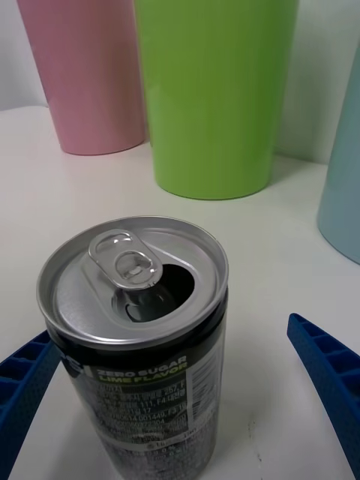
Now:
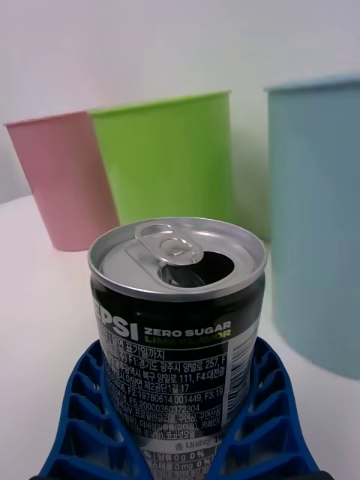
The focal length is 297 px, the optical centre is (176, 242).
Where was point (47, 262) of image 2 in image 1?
[55, 163]
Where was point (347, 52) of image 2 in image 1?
out of view
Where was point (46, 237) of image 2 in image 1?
[52, 141]
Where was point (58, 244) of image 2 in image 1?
[67, 145]
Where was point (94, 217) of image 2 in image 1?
[111, 115]
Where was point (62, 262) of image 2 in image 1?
[72, 163]
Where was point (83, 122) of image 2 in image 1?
out of view
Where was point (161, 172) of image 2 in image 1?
[215, 27]
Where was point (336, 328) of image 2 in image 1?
out of view
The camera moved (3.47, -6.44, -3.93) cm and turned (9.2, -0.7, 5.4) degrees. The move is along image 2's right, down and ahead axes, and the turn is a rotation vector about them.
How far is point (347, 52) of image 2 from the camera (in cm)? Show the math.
Match in image 1: out of view, so can't triangulate
Depth by eye ≈ 30.6 cm
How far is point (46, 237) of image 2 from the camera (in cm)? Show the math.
Match in image 1: (52, 141)
Lens distortion: small
With the camera's turn undone = (52, 141) rotated by (-9.2, 0.7, -5.4) degrees = (54, 203)
Shift in y = 203 − 237 = -34 px
Pixels from centre = 203 − 242 = -39 px
Depth = (focal length × move down − pixels from centre × move ahead) / shift = (297 × (-6.44) − (-39) × (-3.93)) / (-34) = (-1912.68 − 153.27) / (-34) = -2065.95 / (-34) = 60.8 cm
